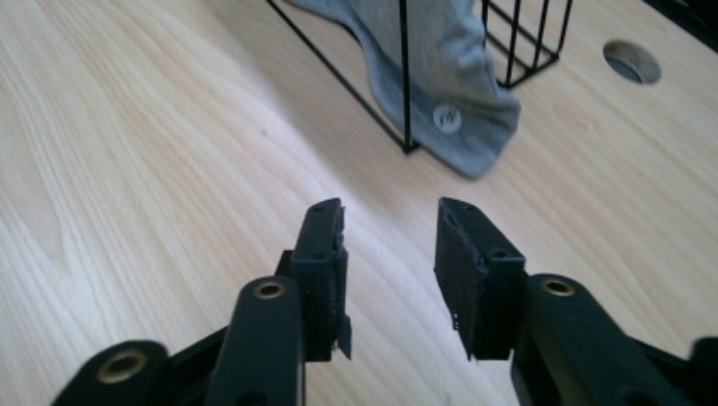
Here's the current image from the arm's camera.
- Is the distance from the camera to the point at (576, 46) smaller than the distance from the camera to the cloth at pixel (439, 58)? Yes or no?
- No
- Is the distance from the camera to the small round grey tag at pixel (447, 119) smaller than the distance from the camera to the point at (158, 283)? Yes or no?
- No
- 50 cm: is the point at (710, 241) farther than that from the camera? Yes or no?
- No
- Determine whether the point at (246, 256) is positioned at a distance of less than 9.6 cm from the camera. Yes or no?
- No
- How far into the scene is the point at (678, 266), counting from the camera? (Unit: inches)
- 8.5 in
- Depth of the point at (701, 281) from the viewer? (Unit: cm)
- 21.4 cm
